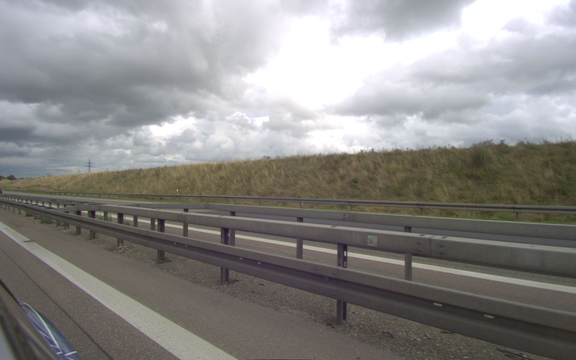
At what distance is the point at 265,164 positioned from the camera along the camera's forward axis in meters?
41.8

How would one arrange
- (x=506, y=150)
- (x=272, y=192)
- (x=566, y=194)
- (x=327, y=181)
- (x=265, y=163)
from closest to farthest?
(x=566, y=194)
(x=506, y=150)
(x=327, y=181)
(x=272, y=192)
(x=265, y=163)

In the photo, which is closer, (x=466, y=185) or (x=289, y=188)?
(x=466, y=185)

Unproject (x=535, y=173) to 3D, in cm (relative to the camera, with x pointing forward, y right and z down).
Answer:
(2125, 1789, -40)

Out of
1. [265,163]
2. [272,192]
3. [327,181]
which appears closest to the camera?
[327,181]

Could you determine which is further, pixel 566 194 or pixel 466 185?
pixel 466 185

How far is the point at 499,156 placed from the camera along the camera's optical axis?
2416 cm

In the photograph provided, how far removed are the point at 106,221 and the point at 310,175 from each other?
2354 centimetres

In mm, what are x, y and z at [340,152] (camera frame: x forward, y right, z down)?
(35053, 6636, -2978)

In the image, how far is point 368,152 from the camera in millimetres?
33882

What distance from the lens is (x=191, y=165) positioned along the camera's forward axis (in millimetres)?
55099

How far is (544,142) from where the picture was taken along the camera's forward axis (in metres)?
25.0

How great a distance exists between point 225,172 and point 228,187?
20.9ft

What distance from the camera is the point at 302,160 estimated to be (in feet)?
124

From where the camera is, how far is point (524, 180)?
2099cm

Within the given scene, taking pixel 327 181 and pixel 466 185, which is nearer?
pixel 466 185

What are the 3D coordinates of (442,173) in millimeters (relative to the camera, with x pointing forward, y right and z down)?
(25110, 13348, -459)

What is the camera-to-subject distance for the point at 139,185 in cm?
5760

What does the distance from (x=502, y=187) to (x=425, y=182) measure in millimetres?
5186

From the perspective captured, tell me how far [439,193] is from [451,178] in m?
2.14

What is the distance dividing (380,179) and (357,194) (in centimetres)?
254

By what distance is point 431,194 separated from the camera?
23.2 meters

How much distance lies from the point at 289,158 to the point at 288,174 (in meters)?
5.34
